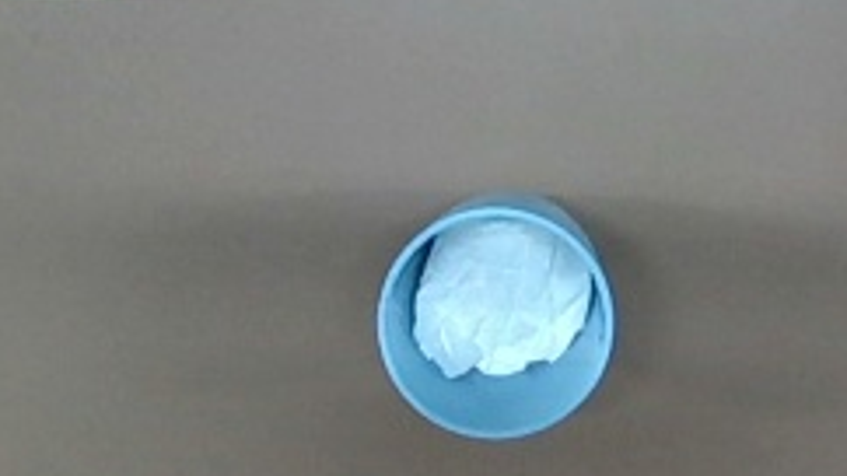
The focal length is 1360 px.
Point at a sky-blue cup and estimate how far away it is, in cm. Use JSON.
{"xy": [484, 407], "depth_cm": 49.0}
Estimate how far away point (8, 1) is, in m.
0.546
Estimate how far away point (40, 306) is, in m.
0.557
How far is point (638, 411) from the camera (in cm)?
56.2
